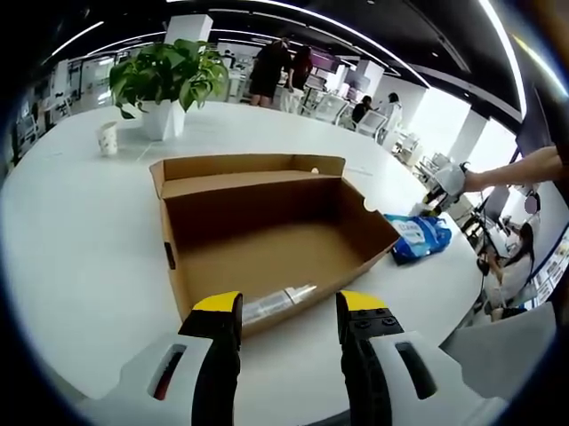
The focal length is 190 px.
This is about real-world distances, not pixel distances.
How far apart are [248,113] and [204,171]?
0.604 meters

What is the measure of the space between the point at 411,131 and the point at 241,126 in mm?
5404

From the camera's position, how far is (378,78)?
4.857 m

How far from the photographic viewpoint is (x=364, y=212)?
295 millimetres

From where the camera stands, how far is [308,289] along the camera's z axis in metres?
0.219

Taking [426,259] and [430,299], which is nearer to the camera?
[430,299]

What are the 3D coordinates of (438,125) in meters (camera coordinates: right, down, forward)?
(3.935, -2.305, 3.462)

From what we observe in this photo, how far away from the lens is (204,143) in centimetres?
46.4

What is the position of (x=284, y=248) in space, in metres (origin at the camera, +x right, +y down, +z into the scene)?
(-0.010, 0.056, 0.286)

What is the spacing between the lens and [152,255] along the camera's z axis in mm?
205

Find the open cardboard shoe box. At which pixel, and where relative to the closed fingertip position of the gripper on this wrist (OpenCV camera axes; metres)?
[266, 235], offset (-0.037, -0.013, 0.170)

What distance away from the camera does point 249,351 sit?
164 millimetres

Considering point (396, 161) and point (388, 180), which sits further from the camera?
point (396, 161)

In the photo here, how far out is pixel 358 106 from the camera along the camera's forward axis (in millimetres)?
2585

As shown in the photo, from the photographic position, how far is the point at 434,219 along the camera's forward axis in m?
0.419

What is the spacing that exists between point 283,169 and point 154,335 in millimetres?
406

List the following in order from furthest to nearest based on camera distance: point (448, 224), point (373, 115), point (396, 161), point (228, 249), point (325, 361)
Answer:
point (373, 115)
point (396, 161)
point (448, 224)
point (228, 249)
point (325, 361)

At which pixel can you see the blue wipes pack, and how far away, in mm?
(420, 236), 364 mm

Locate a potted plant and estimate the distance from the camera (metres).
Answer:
(168, 78), 0.285 metres

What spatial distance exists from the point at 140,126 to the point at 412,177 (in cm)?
124.3

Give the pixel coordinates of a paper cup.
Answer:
(108, 138)
